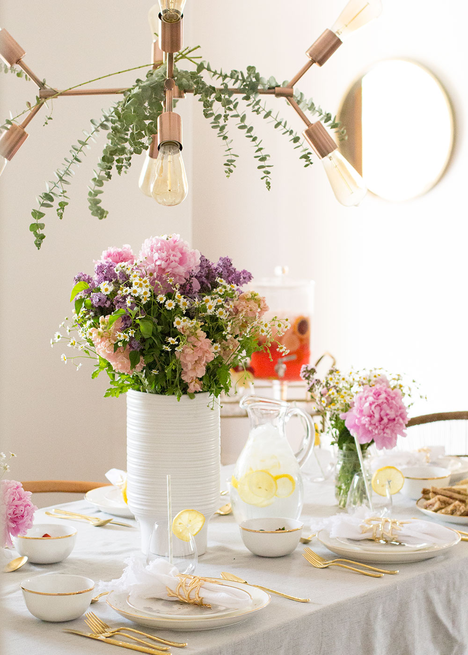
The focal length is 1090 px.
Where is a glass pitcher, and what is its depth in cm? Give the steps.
Location: (270, 462)
Opposite edges: (262, 517), (276, 401)
Size in pixels = √((276 - 262)² + (517 - 401)²) = 117 px
True size ≈ 24.0 cm
Distance from the camera = focal length · true size / size in pixels = 1090 · 24.0 / 117 = 223.6 cm
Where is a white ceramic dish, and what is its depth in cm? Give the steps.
Location: (187, 621)
Opposite edges: (120, 615), (267, 604)
Size in pixels = √((267 - 120)² + (615 - 604)²) = 147 px
True size ≈ 23.5 cm
Distance from the camera = focal length · true size / size in pixels = 1090 · 23.5 / 147 = 174.3 cm
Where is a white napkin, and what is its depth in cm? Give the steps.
Location: (169, 578)
Opposite edges: (99, 583), (250, 599)
Size in pixels = √((250 - 99)² + (599 - 583)²) = 152 px
True size ≈ 25.4 cm
Distance from the camera = focal length · true size / size in pixels = 1090 · 25.4 / 152 = 182.1 cm
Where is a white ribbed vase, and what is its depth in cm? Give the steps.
Location: (172, 455)
Opposite edges: (170, 396), (199, 553)
Size in pixels = √((199 - 170)² + (553 - 396)²) = 160 px
True size ≈ 30.7 cm
Distance from the camera = focal length · true size / size in pixels = 1090 · 30.7 / 160 = 209.1 cm
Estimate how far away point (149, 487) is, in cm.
207.8
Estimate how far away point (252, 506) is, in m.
2.208
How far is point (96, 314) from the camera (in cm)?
208.3
